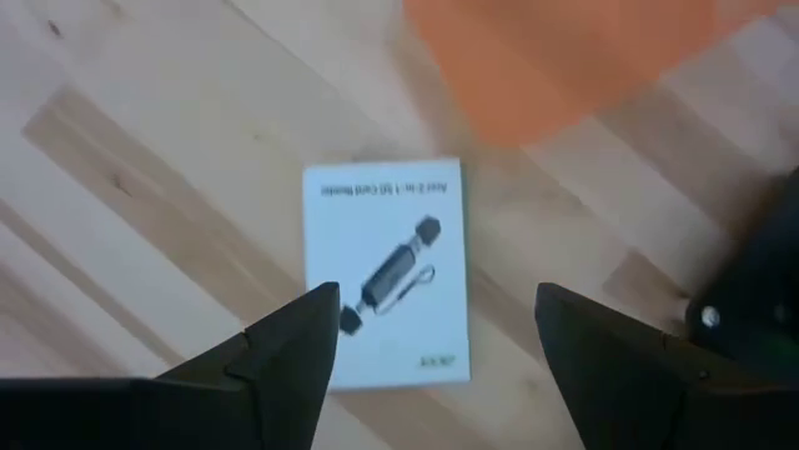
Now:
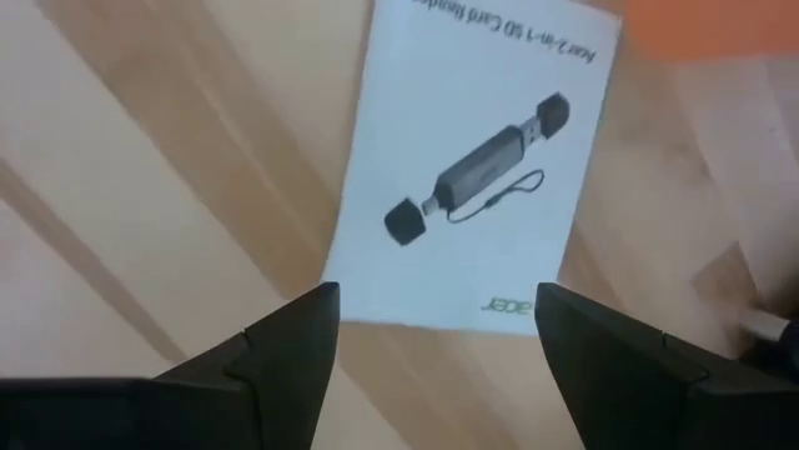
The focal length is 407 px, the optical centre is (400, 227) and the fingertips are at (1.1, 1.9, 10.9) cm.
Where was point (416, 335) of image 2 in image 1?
[371, 395]
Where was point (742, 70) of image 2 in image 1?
[583, 131]
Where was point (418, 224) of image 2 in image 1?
[356, 320]
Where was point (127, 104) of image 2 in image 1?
[189, 273]
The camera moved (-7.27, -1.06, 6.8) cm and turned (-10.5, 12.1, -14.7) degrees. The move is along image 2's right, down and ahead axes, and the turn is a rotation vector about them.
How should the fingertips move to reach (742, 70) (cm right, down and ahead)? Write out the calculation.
Same point in image 1: (583, 131)
Lens distortion: small
With the camera's turn undone = (583, 131) rotated by (10.5, -12.1, 14.7) degrees = (521, 98)
Disparity in x = 521 - 742 = -221 px
Pixels from centre = 521 - 400 = 121 px
Depth = (focal length * move right - pixels from centre * move ahead) / disparity = (407 * (-7.27) - 121 * 6.8) / (-221) = (-2958.89 - 822.8) / (-221) = -3781.69 / (-221) = 17.1 cm
Right of the camera ~ 14.5 cm
Down from the camera ~ -6.7 cm
From the fingertips = (right, down, depth) - fingertips = (14.5, -6.7, 17.1) - (1.1, 1.9, 10.9) = (13.4, -8.6, 6.2) cm
Between the fingers? no
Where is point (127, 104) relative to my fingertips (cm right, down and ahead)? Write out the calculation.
Same point in image 1: (189, 273)
Lens distortion: small
With the camera's turn undone = (189, 273) rotated by (10.5, -12.1, 14.7) degrees = (67, 124)
Disparity in x = 67 - 127 = -60 px
Pixels from centre = 67 - 400 = -333 px
Depth = (focal length * move right - pixels from centre * move ahead) / disparity = (407 * (-7.27) - (-333) * 6.8) / (-60) = (-2958.89 - (-2264.4)) / (-60) = -694.49 / (-60) = 11.6 cm
Right of the camera = (x - centre x) * depth / focal length = (127 - 400) * 11.6 / 407 = -7.8 cm
Down from the camera = (y - centre y) * depth / focal length = (104 - 227) * 11.6 / 407 = -3.5 cm
From the fingertips = (right, down, depth) - fingertips = (-7.8, -3.5, 11.6) - (1.1, 1.9, 10.9) = (-8.9, -5.4, 0.7) cm
Between the fingers? no
